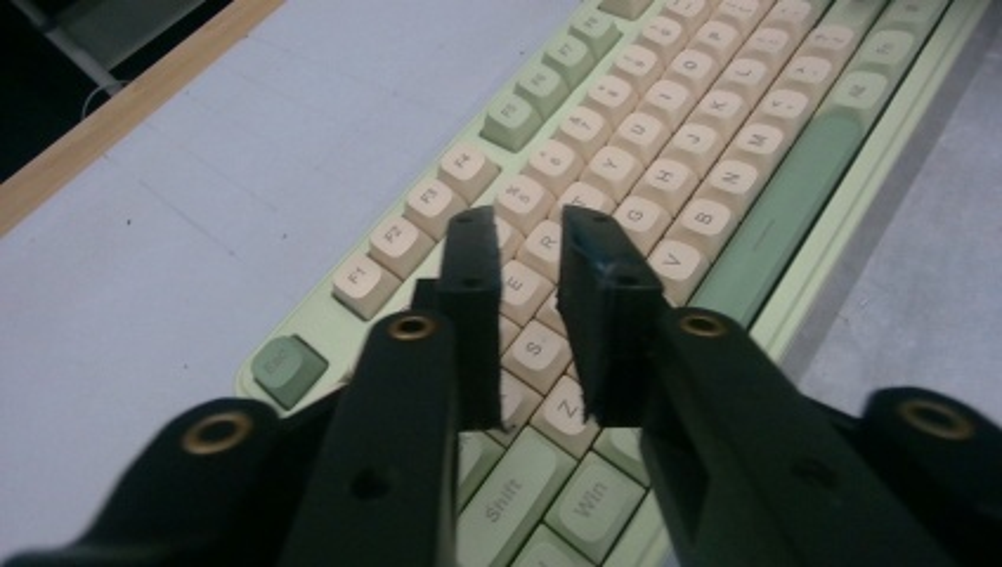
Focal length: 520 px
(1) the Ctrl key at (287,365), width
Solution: 2.0 centimeters.
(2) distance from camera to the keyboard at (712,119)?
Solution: 18.4 centimeters.
